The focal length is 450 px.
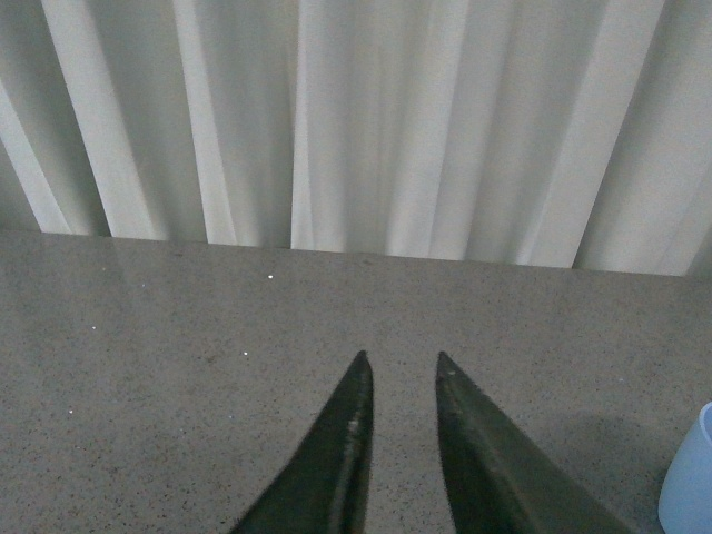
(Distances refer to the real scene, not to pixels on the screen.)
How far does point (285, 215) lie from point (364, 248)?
134 millimetres

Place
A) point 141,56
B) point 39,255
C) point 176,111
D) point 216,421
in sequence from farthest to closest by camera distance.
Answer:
1. point 39,255
2. point 176,111
3. point 141,56
4. point 216,421

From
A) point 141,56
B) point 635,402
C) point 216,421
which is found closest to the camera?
point 216,421

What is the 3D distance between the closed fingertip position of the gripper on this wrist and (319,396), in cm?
35.8

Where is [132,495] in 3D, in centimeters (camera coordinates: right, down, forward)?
(-17.5, 17.5, 34.6)

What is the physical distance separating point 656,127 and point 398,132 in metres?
0.324

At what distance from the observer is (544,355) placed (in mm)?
506

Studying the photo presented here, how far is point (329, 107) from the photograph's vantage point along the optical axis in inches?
21.97

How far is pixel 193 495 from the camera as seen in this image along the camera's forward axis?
13.72 inches

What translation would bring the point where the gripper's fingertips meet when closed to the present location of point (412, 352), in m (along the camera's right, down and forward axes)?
(0.055, 0.067, 0.401)

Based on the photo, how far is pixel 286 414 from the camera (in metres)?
0.422

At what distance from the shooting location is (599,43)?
19.41 inches

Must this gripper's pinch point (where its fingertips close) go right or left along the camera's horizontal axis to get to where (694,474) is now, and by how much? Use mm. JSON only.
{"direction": "right", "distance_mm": 226}

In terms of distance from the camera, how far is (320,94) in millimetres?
545

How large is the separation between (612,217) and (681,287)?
0.144 metres

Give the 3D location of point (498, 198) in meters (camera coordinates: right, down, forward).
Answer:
(0.208, -0.109, 0.643)

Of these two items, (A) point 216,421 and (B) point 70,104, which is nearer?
(A) point 216,421

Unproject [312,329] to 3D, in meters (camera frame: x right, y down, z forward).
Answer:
(-0.052, 0.067, 0.531)

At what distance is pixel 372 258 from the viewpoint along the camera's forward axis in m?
0.684

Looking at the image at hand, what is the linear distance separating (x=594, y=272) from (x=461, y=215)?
23.0 centimetres

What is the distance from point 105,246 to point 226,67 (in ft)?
1.145

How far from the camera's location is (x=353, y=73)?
0.551m

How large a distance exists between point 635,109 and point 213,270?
0.601 meters

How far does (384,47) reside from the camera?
54.8cm

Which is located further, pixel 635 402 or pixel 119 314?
pixel 119 314

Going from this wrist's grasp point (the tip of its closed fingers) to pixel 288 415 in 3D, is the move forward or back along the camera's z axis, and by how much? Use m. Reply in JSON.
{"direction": "forward", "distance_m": 0.319}
